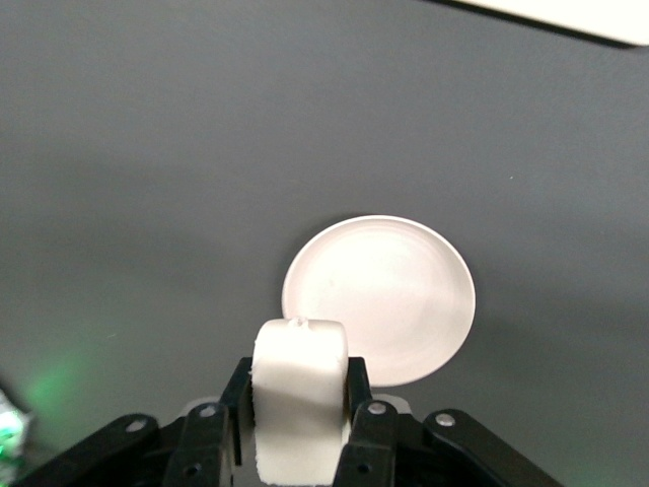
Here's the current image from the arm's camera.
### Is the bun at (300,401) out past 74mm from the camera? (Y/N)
Y

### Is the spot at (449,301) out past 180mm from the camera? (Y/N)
Y

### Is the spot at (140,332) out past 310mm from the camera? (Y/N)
Y

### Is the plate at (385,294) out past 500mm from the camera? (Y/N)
N

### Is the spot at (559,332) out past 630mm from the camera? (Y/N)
N

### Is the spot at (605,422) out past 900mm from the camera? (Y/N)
N

